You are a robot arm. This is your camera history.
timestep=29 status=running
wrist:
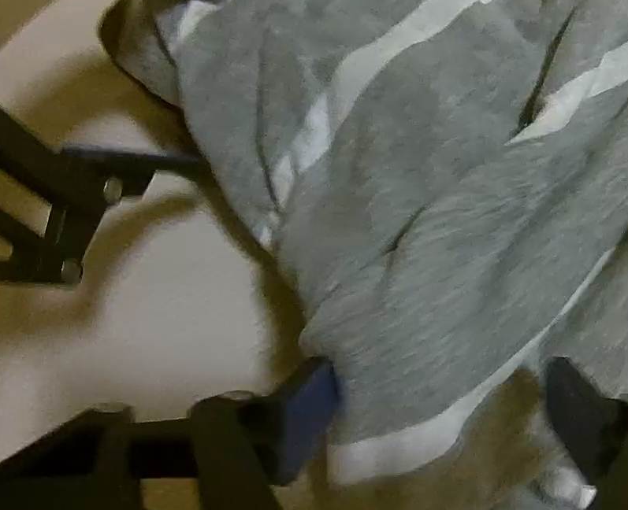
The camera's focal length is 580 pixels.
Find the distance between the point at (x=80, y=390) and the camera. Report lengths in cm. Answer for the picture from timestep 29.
Depth: 20.7 cm.

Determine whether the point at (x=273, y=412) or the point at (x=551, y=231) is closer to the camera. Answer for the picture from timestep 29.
Closer: the point at (x=273, y=412)

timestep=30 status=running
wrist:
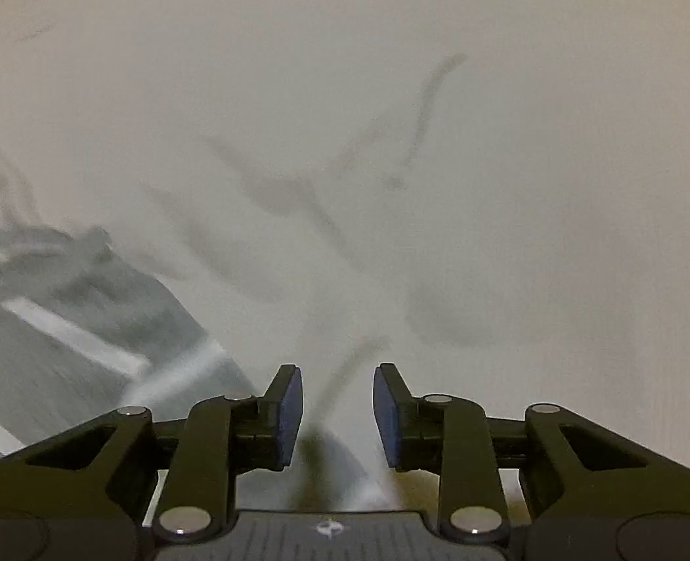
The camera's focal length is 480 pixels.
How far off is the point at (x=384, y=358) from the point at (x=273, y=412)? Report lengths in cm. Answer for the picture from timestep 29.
Just about 4.7 cm.

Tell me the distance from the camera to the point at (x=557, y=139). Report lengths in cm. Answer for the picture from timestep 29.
15.3 cm, roughly.

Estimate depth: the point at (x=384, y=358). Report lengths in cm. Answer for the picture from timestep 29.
Close to 14.1 cm.

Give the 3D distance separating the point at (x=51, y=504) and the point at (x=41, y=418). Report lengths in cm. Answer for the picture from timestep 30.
I'd say 19.2 cm.

